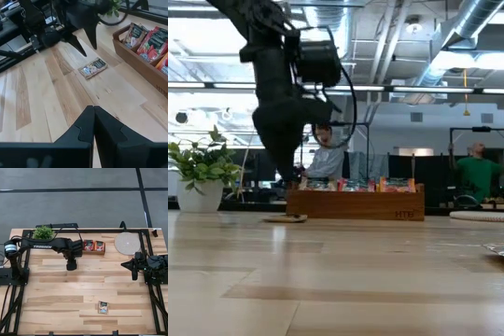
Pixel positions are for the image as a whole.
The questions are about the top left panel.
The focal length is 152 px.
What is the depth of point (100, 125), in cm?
8.3
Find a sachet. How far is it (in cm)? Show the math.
Pixel: (93, 67)
Edge pixels: (81, 74), (104, 61)
Apparent size = sqrt((104 - 81)^2 + (74 - 61)^2) = 26 px
Physical size: about 8.0 cm
Depth = focal length * physical size / apparent size = 152 * 8.0 / 26 = 46.8 cm
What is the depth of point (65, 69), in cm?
51.3
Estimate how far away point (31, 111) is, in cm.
42.5
